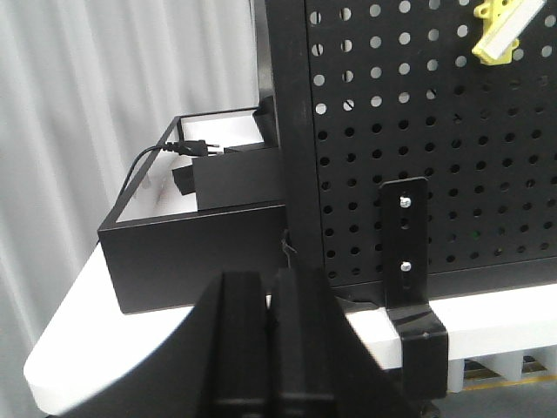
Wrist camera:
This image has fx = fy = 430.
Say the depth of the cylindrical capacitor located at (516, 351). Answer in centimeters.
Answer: I don't see the cylindrical capacitor anywhere in the frame.
Find the white table and give the pixel.
Answer: (487, 322)
Which of these is closer to the viewer: the black box located at (196, 253) or the surface at (254, 357)?
Answer: Of the two, the black box located at (196, 253) and the surface at (254, 357), the one nearest the camera is the surface at (254, 357).
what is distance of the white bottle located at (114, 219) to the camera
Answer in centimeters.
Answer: I'd need a view that shows the white bottle, and this one doesn't.
